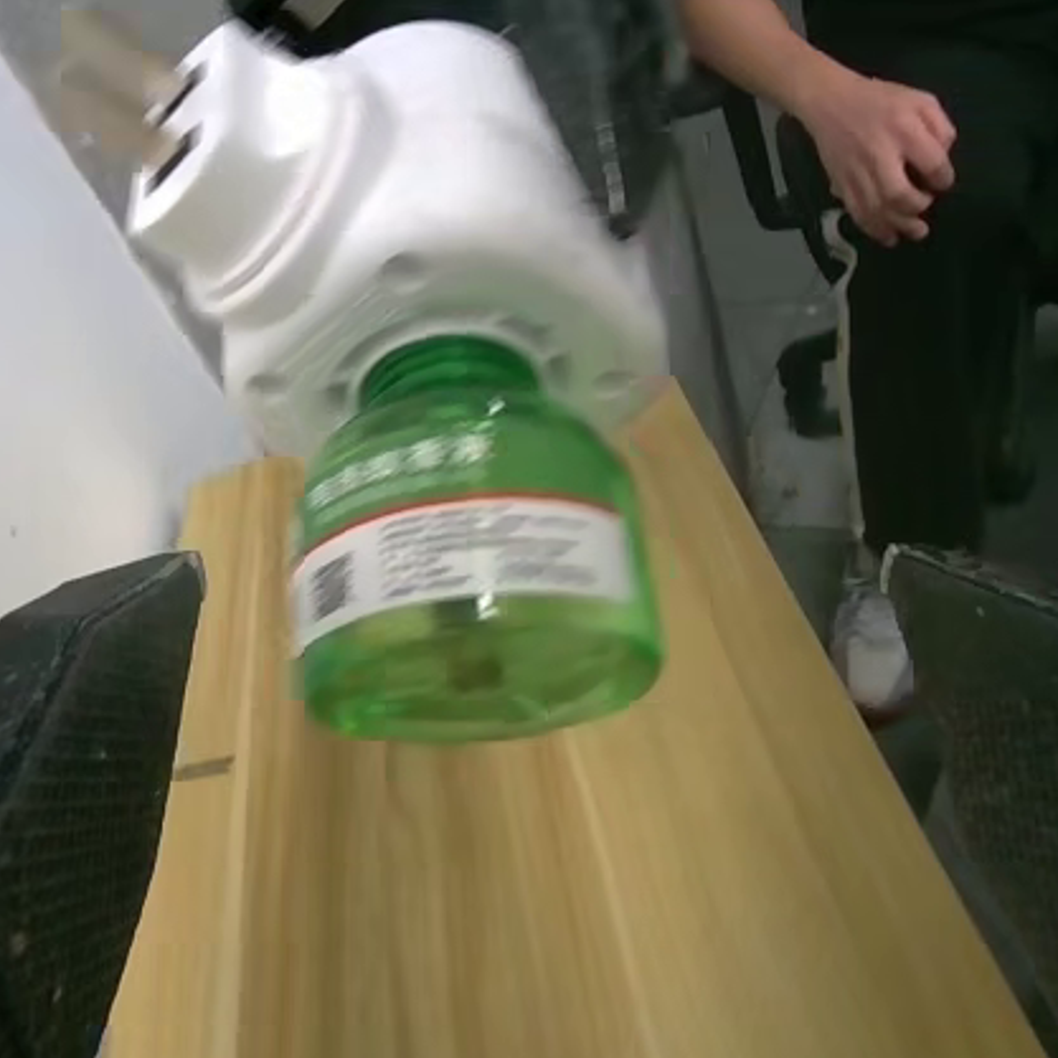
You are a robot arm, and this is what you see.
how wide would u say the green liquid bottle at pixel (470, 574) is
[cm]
3.6
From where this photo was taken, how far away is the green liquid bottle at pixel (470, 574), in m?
0.096
